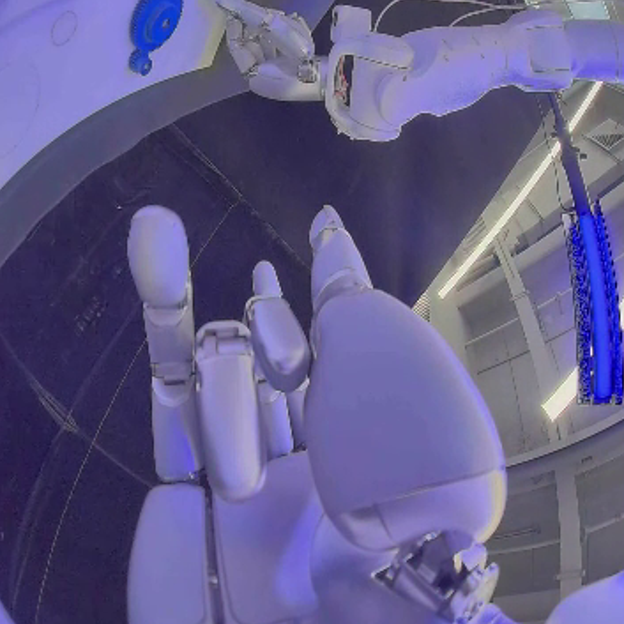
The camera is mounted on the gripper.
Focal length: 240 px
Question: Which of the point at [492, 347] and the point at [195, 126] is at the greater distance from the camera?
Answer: the point at [492, 347]

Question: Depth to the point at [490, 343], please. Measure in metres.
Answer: around 2.31 metres

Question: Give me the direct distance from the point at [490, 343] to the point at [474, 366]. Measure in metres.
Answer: around 0.30 metres

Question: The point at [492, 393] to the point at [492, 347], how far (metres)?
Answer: around 0.45 metres

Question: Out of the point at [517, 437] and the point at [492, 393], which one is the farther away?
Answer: the point at [492, 393]

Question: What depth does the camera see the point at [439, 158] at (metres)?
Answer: around 0.92 metres

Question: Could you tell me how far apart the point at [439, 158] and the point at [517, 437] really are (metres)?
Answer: around 2.29 metres

